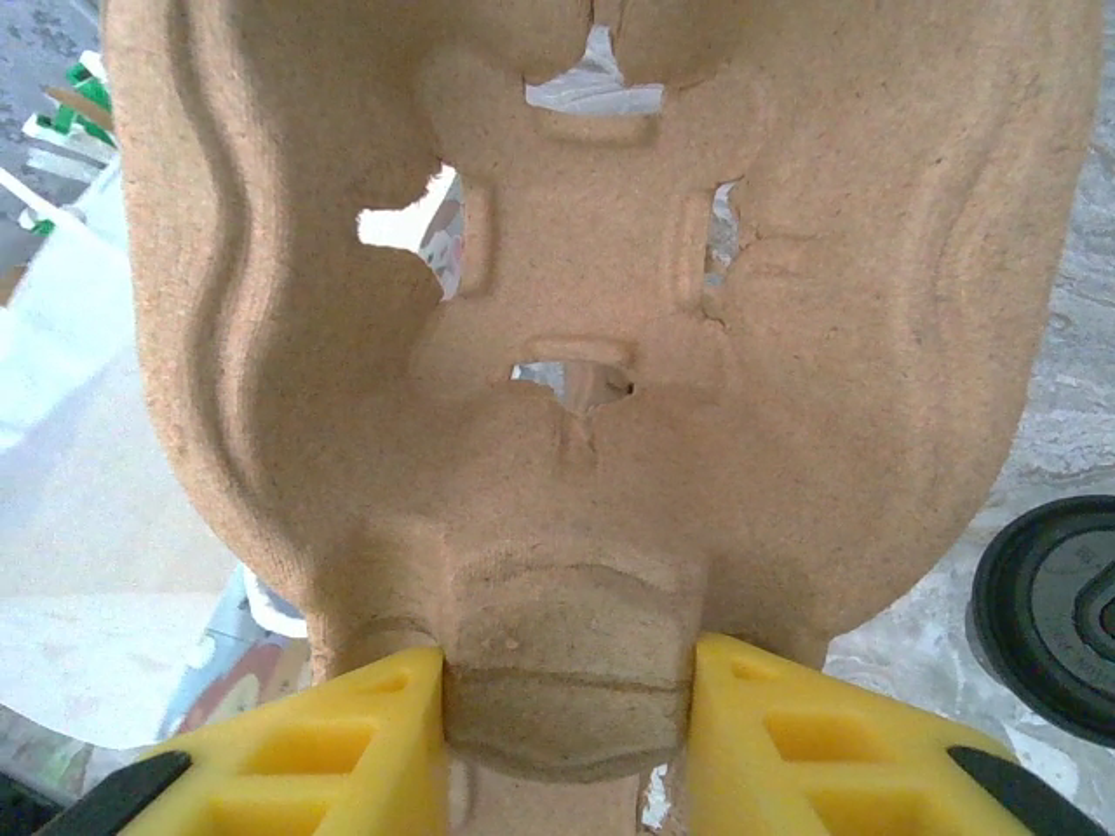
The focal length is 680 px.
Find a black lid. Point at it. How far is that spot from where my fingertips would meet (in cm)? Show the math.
Where the fingertips would meet: at (567, 676), depth ≈ 9.3 cm
Black lid: at (1042, 591), depth ≈ 24.1 cm
Ahead = object depth − fingertip depth = 24.1 − 9.3 = 14.8 cm
Right of the fingertips ≈ 17.2 cm
Down from the fingertips ≈ 2.6 cm
Total distance = √(ahead² + right² + down²) = √(14.8² + 17.2² + 2.6²) = 22.8 cm
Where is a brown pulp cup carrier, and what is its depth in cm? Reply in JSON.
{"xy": [804, 436], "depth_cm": 9.6}
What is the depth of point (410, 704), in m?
0.07
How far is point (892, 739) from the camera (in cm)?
6.4
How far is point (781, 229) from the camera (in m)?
0.10
